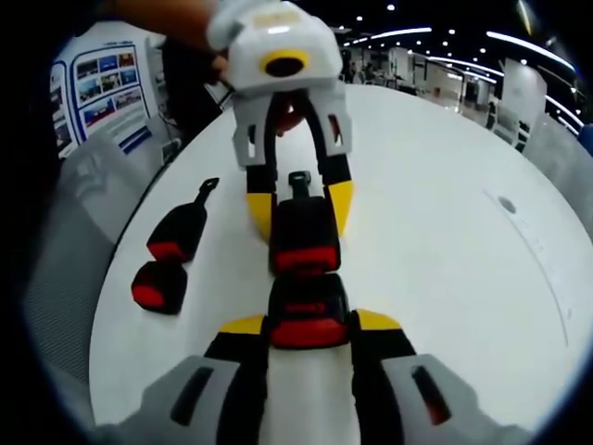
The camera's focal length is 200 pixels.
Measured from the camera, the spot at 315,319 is 10.0 cm away.
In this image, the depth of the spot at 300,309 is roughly 10.5 cm.
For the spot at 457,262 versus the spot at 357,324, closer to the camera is the spot at 357,324.
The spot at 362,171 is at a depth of 25.2 cm.
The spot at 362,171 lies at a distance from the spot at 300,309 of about 20.9 cm.
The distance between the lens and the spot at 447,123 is 46.9 cm.
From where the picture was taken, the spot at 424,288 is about 12.8 cm away.
